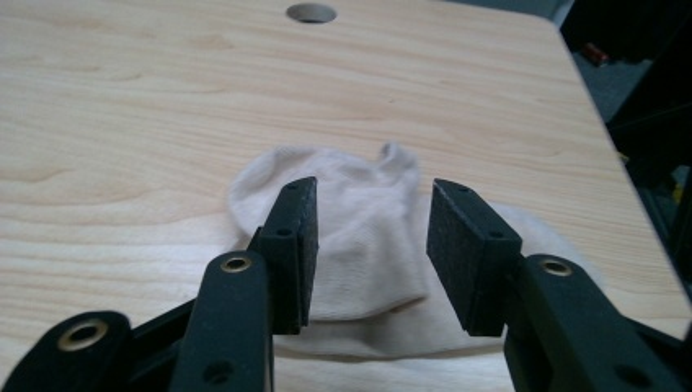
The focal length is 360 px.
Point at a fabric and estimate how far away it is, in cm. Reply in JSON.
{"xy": [382, 316], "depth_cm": 15.1}
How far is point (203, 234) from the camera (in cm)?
17.4
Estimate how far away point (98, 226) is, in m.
0.172
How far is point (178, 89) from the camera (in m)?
0.250
